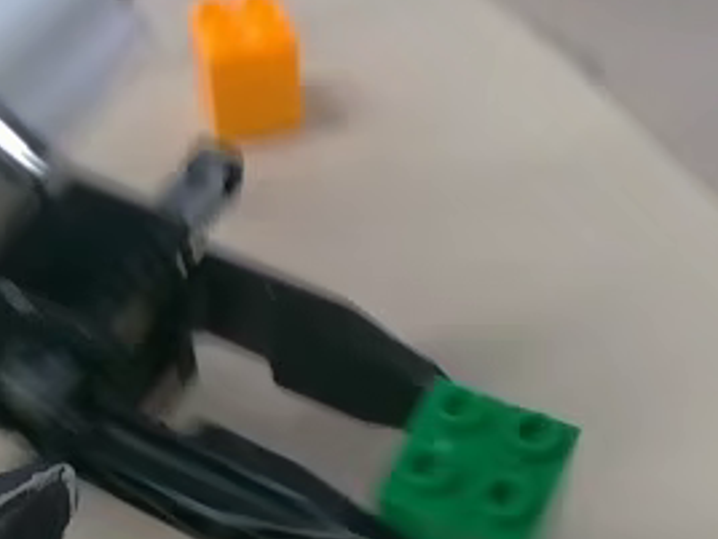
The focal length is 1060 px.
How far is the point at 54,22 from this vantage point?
0.690 ft

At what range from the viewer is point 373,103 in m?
0.388

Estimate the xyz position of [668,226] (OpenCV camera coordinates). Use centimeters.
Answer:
(9.8, -1.3, 34.1)

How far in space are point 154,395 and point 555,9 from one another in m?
0.269

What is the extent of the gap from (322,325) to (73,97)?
72 millimetres

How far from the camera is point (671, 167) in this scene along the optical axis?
1.192ft

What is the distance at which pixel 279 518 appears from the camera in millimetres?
199

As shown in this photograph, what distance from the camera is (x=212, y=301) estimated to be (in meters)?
0.250

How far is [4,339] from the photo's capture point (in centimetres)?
21.1

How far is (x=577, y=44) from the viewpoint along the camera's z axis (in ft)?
1.375

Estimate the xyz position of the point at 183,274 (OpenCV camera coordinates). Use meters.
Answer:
(-0.039, 0.002, 0.240)

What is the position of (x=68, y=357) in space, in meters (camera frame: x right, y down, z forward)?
(-0.058, 0.018, 0.210)

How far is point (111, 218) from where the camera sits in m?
0.233

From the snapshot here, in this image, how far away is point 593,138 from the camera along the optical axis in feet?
1.229
